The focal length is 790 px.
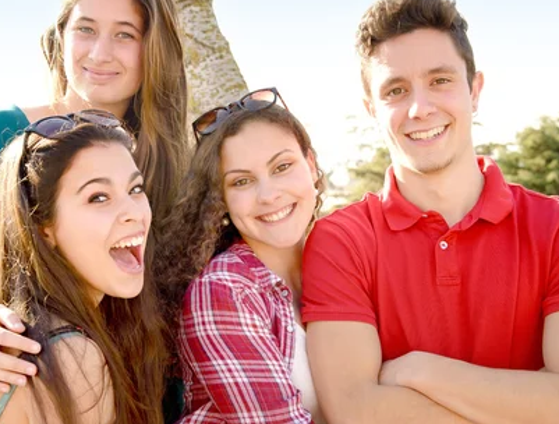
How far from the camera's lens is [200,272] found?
7.90 feet

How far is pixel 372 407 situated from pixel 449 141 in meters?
0.94

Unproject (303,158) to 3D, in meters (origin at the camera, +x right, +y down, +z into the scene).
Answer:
(0.08, -0.18, 2.67)

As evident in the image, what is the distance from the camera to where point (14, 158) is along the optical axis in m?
2.32

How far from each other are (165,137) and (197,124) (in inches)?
14.0

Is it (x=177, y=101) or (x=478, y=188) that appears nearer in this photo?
(x=478, y=188)

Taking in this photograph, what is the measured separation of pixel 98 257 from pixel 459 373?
108 cm

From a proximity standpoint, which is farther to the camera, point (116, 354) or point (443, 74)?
point (443, 74)

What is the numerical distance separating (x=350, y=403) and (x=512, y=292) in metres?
0.60

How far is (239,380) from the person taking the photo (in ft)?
7.04

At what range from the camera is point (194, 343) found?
88.1 inches

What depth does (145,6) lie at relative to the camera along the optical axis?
3070mm

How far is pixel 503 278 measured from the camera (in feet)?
7.89

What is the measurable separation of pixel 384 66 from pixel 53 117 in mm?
1118

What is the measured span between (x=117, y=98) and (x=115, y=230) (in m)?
0.97

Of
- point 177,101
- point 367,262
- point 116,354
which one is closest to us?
point 116,354

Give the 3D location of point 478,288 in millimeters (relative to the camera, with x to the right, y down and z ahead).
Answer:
(606, 231, 2402)

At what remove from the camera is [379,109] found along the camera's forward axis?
2.75m

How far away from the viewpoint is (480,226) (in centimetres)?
251

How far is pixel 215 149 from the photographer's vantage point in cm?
260

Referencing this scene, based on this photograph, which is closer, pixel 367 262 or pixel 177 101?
pixel 367 262

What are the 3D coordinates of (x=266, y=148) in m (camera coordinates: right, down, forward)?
(-0.04, -0.21, 2.59)

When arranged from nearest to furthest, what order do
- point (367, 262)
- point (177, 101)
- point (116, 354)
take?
point (116, 354), point (367, 262), point (177, 101)
